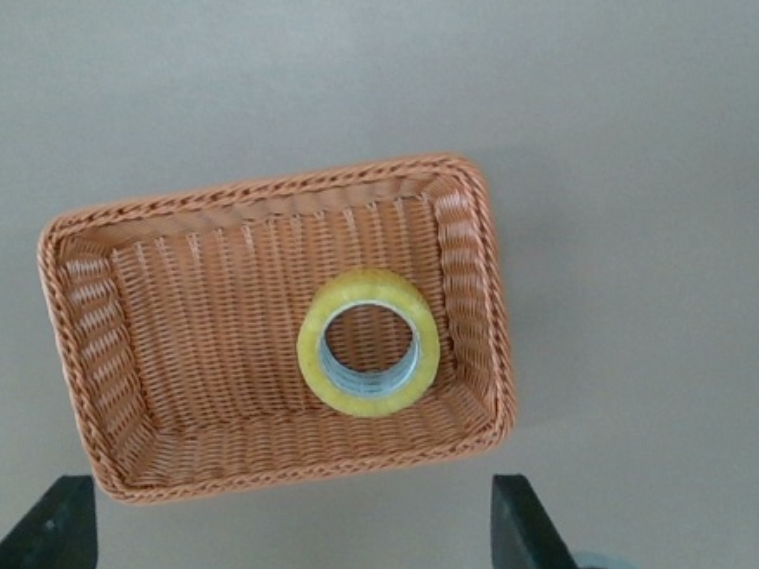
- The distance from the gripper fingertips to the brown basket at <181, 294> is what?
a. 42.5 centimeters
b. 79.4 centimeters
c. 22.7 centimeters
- a. 42.5 centimeters
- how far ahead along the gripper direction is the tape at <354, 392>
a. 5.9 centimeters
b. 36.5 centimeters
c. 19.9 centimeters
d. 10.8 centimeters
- b. 36.5 centimeters
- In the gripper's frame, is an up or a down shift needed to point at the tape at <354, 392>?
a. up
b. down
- b. down
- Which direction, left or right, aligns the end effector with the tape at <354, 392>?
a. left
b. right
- b. right
